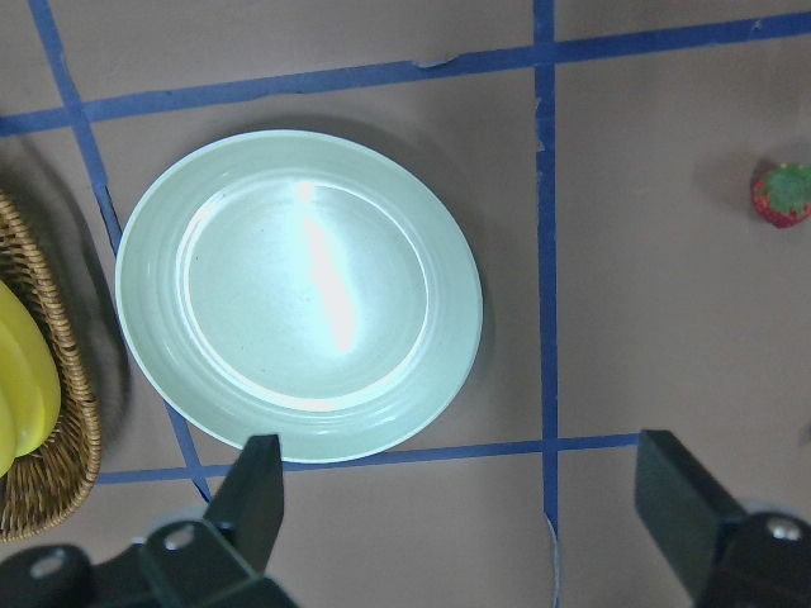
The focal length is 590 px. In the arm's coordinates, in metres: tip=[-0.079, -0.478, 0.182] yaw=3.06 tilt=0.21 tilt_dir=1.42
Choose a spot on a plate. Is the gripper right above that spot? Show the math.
Plate: pixel (299, 290)
Spot straight below the gripper: (447, 251)
Error right in the image ~ -0.083 m
Error up in the image ~ -0.027 m
Image right, in the arm's axes = (cos(yaw), sin(yaw)) = (cos(3.06), sin(3.06)) = (-0.997, 0.082)
Image up, in the arm's axes = (-sin(yaw), cos(yaw)) = (-0.082, -0.997)
Move = error right * image right + error up * image up = -0.083 * (-0.997, 0.082) + (-0.027) * (-0.082, -0.997) = (0.085, 0.020) m
Goal = tip + move = (-0.079, -0.478) + (0.085, 0.020) = (0.006, -0.458) m
Distance to move = sqrt(0.085**2 + 0.020**2) = 0.087 m
Lined up (within 0.02 m)? 0.087 >= 0.02, so no
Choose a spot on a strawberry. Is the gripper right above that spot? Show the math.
Strawberry: pixel (781, 190)
Spot straight below the gripper: (447, 251)
Error right in the image ~ 0.162 m
Error up in the image ~ 0.030 m
Image right, in the arm's axes = (cos(yaw), sin(yaw)) = (cos(3.06), sin(3.06)) = (-0.997, 0.082)
Image up, in the arm's axes = (-sin(yaw), cos(yaw)) = (-0.082, -0.997)
Move = error right * image right + error up * image up = 0.162 * (-0.997, 0.082) + 0.030 * (-0.082, -0.997) = (-0.164, -0.017) m
Goal = tip + move = (-0.079, -0.478) + (-0.164, -0.017) = (-0.243, -0.495) m
Distance to move = sqrt((-0.164)**2 + (-0.017)**2) = 0.165 m
Lined up (within 0.02 m)? 0.165 >= 0.02, so no
